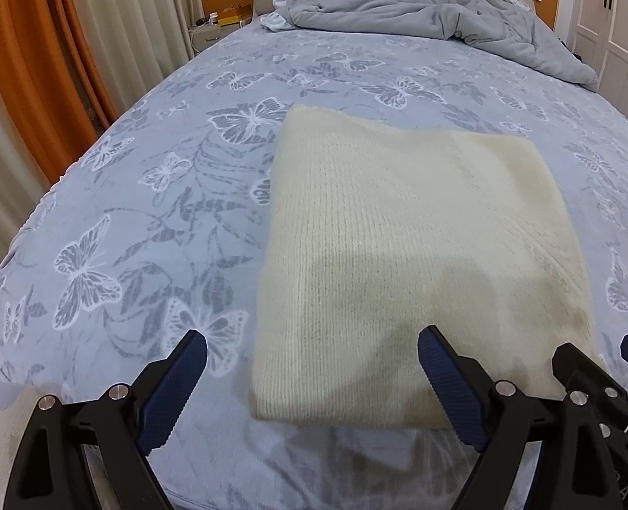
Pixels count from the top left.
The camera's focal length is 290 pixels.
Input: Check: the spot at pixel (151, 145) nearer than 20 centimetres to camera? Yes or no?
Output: no
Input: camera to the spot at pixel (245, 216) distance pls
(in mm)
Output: 261 millimetres
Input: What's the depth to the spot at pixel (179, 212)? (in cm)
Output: 26.9 centimetres
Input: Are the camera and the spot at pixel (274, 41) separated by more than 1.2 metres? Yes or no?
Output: no
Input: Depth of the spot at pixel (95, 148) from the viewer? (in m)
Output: 0.391 metres
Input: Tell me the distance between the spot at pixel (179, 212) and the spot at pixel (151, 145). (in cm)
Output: 18.3 centimetres
